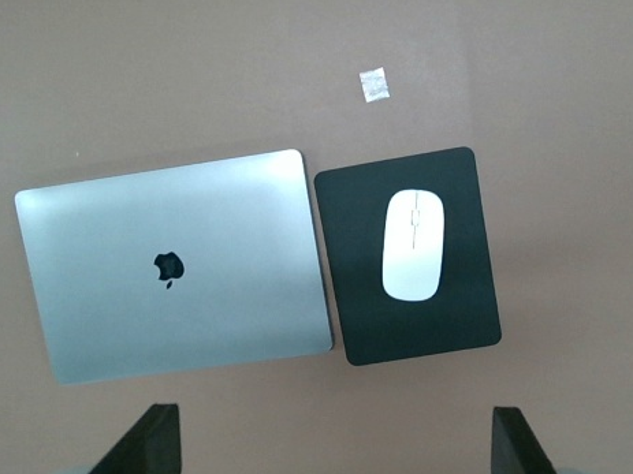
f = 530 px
Relative to the gripper, the mouse at [410, 243] is on the right.
Measured along the approach axis, the fingertips are short of the mouse at [410, 243] by 0.375 m.
